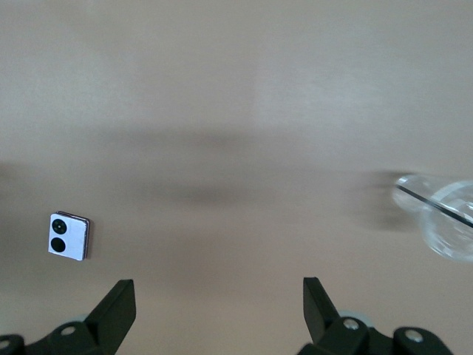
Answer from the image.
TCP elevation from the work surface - 13 inches
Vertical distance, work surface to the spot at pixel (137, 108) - 0 inches
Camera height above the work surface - 19 inches
